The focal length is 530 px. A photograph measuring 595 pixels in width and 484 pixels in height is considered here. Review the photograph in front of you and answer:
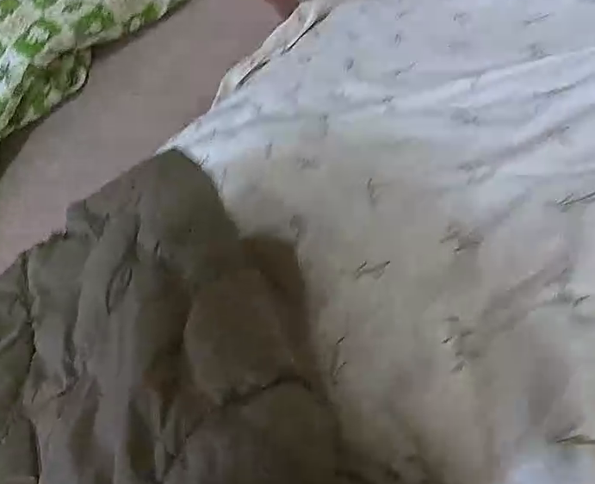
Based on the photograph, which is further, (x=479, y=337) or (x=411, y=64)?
(x=411, y=64)

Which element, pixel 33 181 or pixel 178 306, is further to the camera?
pixel 33 181

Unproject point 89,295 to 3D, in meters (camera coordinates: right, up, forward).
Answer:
(-0.097, -0.022, 0.234)

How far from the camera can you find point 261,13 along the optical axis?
61.2cm

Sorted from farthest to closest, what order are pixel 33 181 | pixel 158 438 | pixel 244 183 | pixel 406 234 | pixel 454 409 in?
pixel 33 181, pixel 244 183, pixel 406 234, pixel 454 409, pixel 158 438

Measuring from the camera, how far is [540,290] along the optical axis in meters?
0.180

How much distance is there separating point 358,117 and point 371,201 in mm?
100

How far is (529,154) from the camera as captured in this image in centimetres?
23.7

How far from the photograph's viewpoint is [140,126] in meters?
0.611

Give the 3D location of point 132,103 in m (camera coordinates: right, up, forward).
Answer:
(-0.193, 0.174, 0.602)

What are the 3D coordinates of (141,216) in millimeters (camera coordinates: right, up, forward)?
(-78, 15, 259)

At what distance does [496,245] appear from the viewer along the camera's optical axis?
210 mm

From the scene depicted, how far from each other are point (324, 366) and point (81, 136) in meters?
0.494

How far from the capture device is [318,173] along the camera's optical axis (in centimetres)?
34.0

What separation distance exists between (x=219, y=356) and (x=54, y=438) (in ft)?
0.266

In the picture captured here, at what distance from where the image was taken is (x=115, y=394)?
0.528ft

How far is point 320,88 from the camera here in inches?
17.33

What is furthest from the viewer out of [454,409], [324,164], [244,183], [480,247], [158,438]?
[244,183]

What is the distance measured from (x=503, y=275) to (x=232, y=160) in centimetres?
29.3

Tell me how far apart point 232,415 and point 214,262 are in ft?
0.239

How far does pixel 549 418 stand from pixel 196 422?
0.350ft

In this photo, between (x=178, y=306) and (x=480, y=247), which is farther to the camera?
(x=480, y=247)

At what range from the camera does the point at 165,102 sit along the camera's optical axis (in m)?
0.612
